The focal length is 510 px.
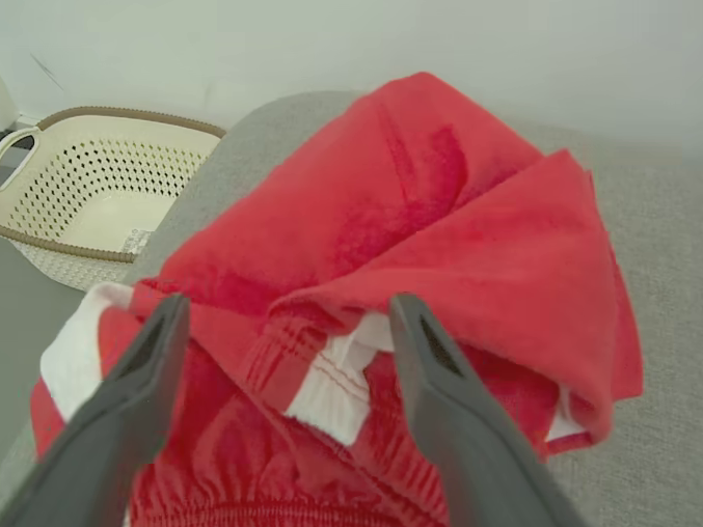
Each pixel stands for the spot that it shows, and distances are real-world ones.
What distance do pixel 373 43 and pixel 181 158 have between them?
0.315 m

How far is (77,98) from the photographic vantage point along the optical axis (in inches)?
25.42

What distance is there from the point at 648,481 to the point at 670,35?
1.164 feet

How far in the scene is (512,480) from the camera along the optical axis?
67mm

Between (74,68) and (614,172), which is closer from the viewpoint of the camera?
(614,172)

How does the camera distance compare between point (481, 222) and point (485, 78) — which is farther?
point (485, 78)

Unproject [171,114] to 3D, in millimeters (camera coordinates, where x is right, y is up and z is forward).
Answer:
(-228, 190, 619)

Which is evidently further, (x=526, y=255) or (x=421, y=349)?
(x=526, y=255)

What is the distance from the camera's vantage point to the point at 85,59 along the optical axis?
0.589 meters

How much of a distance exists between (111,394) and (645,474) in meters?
0.209

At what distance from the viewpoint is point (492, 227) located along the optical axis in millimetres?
145

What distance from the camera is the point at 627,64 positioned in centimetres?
43.6

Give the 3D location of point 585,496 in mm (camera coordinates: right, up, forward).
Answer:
(87, -88, 202)

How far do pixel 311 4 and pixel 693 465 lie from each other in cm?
44.2

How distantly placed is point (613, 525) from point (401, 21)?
16.14 inches

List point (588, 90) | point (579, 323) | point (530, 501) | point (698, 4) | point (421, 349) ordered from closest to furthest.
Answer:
point (530, 501), point (421, 349), point (579, 323), point (698, 4), point (588, 90)

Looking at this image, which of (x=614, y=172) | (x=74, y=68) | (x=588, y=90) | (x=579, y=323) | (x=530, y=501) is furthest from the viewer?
(x=74, y=68)

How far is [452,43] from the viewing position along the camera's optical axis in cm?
46.1

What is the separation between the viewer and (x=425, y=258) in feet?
0.456

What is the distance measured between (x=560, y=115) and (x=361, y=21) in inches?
7.87

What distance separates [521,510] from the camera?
0.210 ft

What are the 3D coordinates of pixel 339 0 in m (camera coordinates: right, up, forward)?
(-0.011, 0.238, 0.456)

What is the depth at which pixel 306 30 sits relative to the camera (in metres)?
0.486
